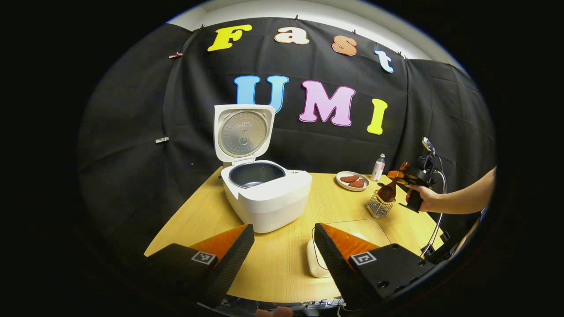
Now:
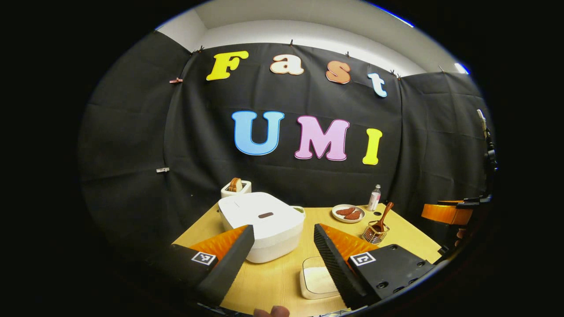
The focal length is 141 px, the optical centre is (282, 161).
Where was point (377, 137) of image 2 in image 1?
[382, 107]
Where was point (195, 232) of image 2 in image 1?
[195, 203]
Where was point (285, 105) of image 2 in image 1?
[290, 70]
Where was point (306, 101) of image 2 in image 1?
[311, 67]
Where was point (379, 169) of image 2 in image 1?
[383, 139]
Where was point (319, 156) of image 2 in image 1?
[323, 119]
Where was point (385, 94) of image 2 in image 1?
[391, 70]
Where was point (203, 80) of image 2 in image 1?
[204, 51]
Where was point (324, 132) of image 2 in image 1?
[329, 97]
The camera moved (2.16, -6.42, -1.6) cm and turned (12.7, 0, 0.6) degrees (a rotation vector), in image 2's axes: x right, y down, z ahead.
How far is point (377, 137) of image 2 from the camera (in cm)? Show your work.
Same point in image 1: (382, 107)
Lens distortion: too large to triangulate
Depth by eye ~ 87.1 cm
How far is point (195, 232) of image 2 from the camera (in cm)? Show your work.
Same point in image 1: (195, 203)
Lens distortion: too large to triangulate
Depth by eye ~ 46.6 cm
